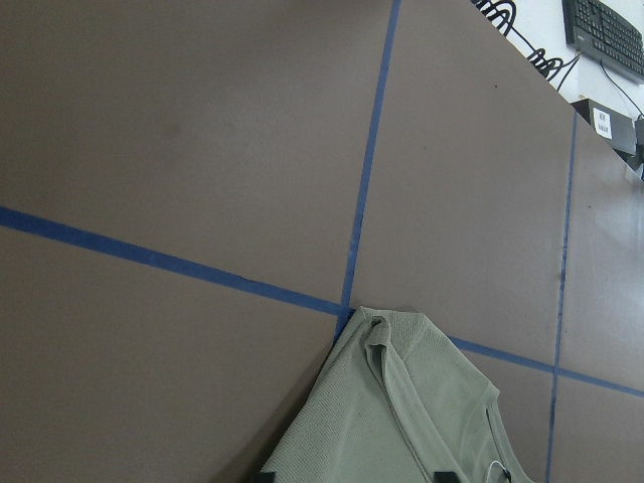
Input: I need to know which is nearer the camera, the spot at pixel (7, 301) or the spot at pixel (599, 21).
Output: The spot at pixel (7, 301).
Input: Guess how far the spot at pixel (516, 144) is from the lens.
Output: 602 mm.
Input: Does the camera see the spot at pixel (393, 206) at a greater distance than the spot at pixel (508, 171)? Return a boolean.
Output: False
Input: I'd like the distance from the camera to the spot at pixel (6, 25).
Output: 254 mm.
